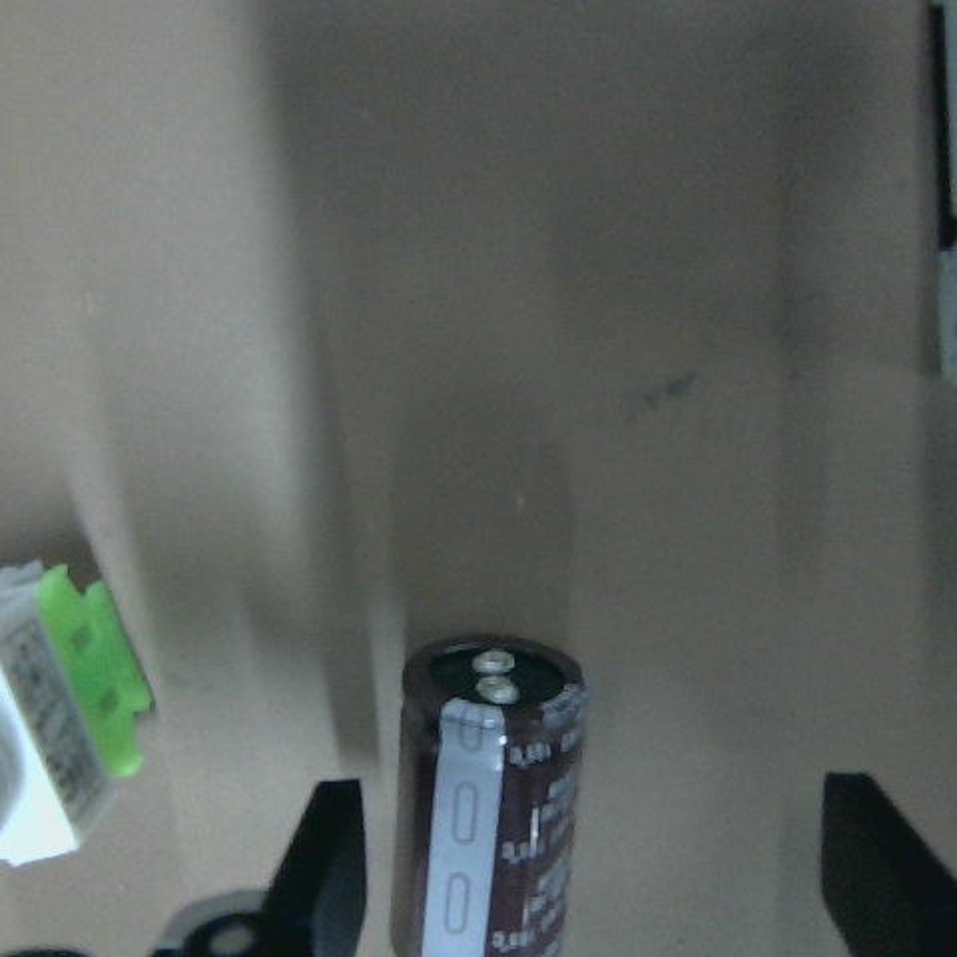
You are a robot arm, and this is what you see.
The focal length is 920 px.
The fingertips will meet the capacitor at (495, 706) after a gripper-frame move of 1.5 centimeters to the left, 2.7 centimeters up and 2.2 centimeters back.
